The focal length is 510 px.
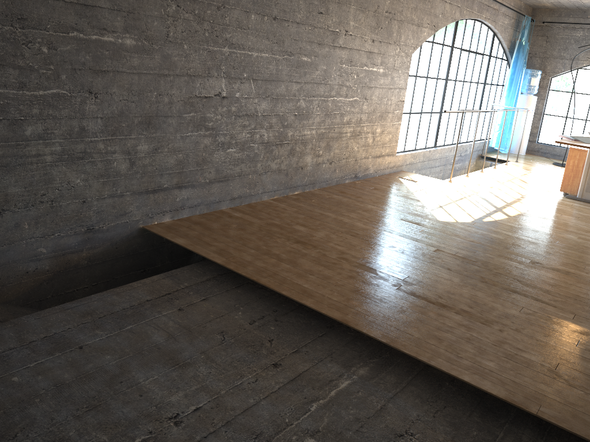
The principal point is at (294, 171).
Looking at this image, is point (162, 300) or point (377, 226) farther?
point (377, 226)

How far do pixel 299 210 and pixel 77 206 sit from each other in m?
1.73

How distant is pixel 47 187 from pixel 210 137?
118 centimetres

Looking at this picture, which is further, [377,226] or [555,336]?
[377,226]

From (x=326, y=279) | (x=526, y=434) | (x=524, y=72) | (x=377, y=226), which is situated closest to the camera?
(x=526, y=434)

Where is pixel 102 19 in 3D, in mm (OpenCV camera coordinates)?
(-1059, -841, 2804)

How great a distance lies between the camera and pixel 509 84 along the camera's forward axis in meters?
8.42

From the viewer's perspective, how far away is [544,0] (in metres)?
8.00

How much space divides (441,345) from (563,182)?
4.30m

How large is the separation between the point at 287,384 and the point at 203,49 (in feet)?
7.33

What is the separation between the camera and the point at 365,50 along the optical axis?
4.96m

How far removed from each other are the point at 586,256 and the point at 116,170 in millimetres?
3387

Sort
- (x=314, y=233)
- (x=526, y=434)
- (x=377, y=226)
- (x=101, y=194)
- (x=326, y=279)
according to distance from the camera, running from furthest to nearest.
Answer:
(x=377, y=226) → (x=314, y=233) → (x=101, y=194) → (x=326, y=279) → (x=526, y=434)

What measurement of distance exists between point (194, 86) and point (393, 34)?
8.88 ft

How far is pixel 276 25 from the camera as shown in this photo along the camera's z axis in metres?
3.91

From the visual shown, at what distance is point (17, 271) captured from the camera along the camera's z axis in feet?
9.01

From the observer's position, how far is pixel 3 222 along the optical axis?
2.63 meters

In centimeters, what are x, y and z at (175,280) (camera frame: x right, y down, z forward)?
(-66, 60, 280)

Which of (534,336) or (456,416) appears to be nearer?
(456,416)

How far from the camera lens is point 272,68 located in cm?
398

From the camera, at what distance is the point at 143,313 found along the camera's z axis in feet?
7.94

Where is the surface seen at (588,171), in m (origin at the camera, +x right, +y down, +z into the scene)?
(3.23, 0.00, 5.60)

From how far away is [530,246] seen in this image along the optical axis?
12.6 feet
